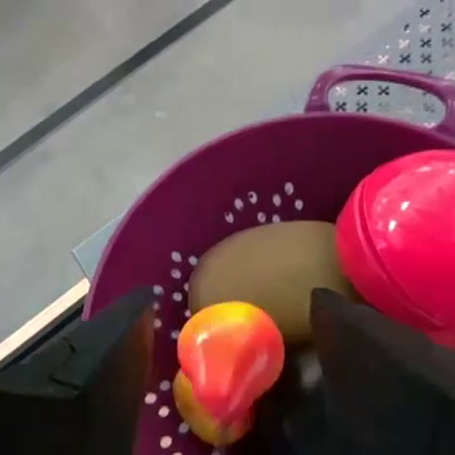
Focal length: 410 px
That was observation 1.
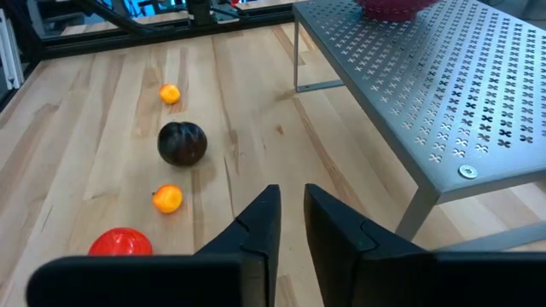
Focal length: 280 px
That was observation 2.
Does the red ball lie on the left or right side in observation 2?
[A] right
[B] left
B
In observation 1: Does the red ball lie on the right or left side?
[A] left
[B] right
B
